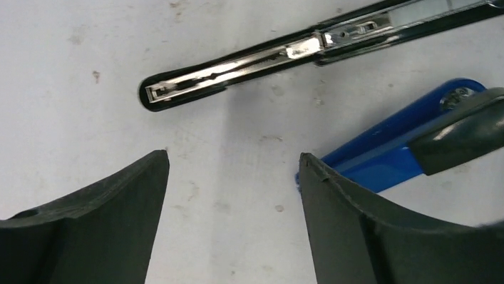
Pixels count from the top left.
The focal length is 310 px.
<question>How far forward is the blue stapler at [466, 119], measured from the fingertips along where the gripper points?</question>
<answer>3.0 centimeters</answer>
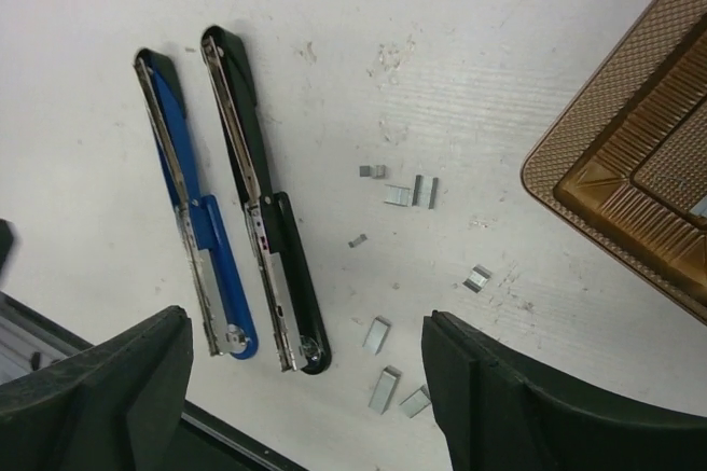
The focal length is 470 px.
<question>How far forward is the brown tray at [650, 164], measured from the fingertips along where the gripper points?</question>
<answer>11.7 centimeters</answer>
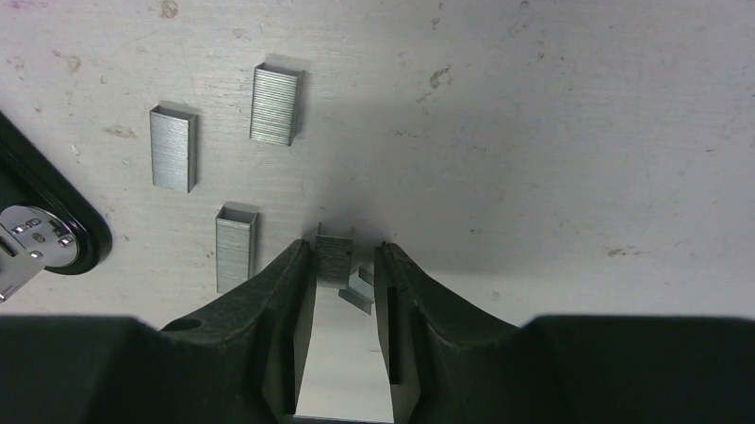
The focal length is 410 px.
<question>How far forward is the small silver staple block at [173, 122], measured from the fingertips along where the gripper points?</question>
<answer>1.5 centimeters</answer>
